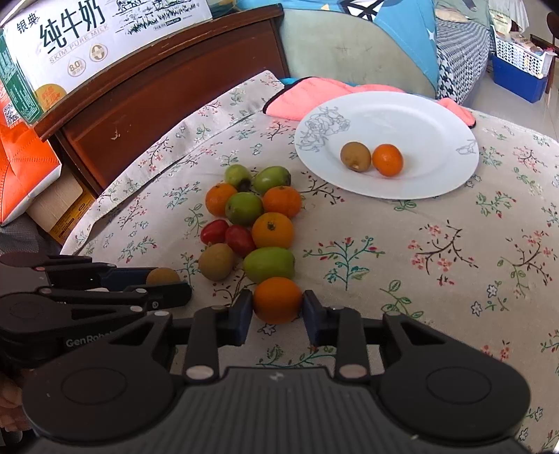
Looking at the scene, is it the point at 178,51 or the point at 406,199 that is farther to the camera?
the point at 178,51

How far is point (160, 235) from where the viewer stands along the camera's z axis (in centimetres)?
25.4

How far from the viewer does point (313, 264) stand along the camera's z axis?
0.187 meters

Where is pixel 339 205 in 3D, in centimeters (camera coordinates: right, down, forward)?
(5.5, -2.5, 21.6)

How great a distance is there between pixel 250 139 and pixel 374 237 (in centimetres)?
21.9

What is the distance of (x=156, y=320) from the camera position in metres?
0.080

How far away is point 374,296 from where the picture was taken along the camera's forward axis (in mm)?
160

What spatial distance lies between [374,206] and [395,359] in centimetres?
15.8

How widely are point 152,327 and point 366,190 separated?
18.6 cm

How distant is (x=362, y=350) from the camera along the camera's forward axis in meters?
0.066

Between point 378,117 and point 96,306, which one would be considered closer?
point 96,306

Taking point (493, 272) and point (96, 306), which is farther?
point (493, 272)

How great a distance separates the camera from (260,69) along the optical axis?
443mm

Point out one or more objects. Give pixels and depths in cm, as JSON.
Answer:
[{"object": "round orange citrus fruit", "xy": [277, 299], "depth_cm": 13.1}, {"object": "green oval fruit", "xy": [268, 264], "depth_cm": 17.0}]

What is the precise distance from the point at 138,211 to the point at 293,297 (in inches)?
10.15

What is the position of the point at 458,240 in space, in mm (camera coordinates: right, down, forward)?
(141, 4, 164)

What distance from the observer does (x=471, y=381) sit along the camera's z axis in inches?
1.67

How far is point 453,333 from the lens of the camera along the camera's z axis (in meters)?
0.129
